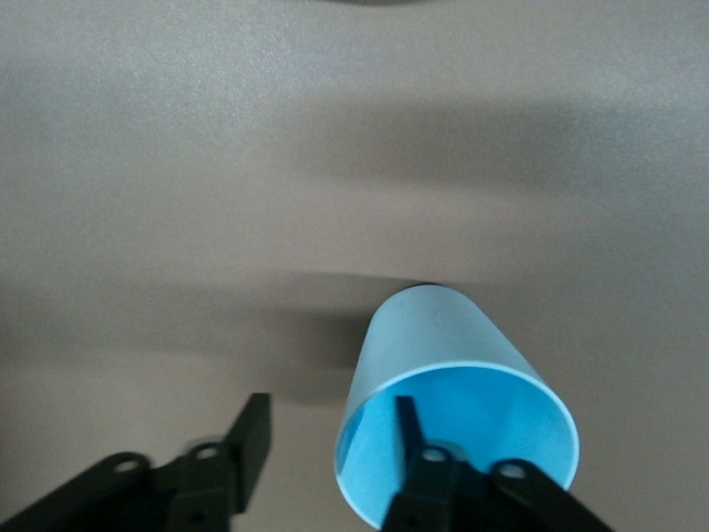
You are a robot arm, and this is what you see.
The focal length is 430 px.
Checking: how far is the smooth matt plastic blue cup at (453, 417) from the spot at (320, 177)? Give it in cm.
around 12.4 cm

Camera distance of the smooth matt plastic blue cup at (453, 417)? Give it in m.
around 0.197 m

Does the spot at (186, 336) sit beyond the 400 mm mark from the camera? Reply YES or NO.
NO

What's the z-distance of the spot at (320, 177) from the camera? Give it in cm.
around 18.6 cm

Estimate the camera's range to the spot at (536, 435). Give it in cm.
around 15.3 cm

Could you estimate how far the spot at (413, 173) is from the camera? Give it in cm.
around 18.4 cm

